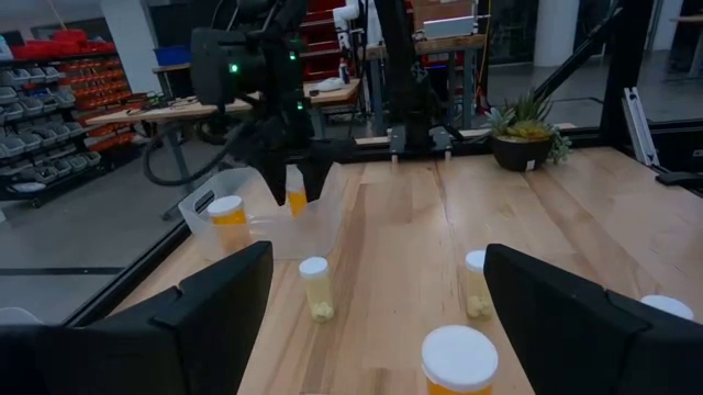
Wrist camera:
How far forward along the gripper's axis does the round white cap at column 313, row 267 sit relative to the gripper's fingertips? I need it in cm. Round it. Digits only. 19
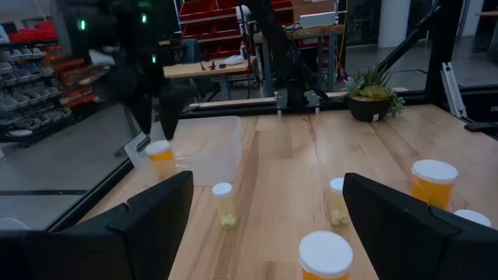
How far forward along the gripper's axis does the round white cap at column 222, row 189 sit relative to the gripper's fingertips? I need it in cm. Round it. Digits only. 19
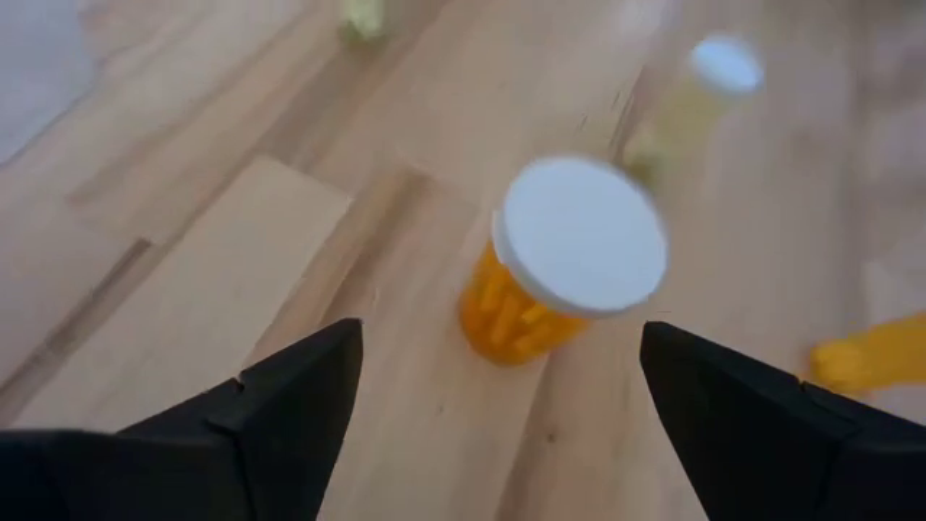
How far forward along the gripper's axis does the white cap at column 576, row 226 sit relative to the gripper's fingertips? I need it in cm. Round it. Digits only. 2
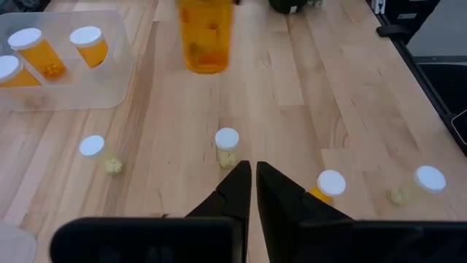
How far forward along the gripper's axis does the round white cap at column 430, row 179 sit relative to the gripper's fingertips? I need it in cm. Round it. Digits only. 11
